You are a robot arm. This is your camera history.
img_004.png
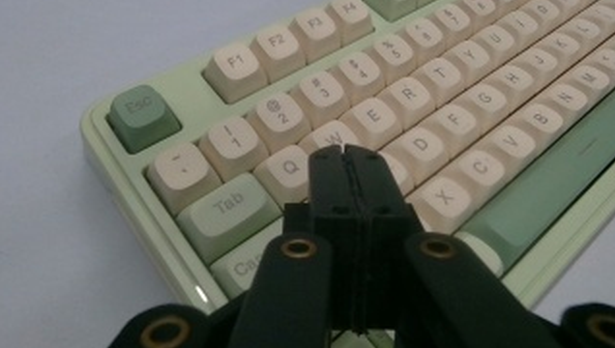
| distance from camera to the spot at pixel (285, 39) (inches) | 6.2 |
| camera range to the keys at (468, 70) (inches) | 6.7 |
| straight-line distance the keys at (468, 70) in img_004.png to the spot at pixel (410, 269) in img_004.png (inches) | 5.0 |
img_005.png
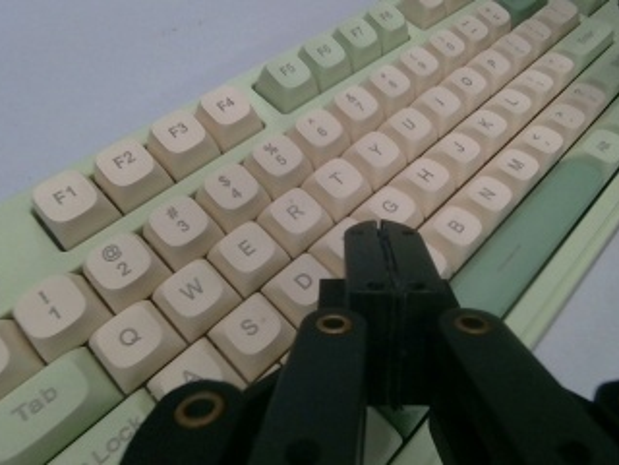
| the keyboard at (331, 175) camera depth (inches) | 5.4 |
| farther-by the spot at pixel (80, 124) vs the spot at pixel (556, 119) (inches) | 1.4 |
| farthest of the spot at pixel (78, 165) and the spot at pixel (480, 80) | spot at pixel (480, 80) |
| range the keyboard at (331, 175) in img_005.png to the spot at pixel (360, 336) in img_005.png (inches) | 3.1 |
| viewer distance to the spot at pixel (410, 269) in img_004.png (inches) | 2.6 |
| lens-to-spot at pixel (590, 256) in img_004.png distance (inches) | 6.3 |
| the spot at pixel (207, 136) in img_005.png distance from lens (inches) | 5.5 |
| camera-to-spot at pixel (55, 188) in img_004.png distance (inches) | 6.3 |
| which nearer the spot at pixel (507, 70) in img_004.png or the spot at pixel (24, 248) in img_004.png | spot at pixel (24, 248) in img_004.png |
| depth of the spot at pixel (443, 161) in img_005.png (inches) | 5.7 |
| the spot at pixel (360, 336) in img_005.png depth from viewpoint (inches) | 2.6 |
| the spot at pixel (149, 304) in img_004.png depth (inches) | 5.4 |
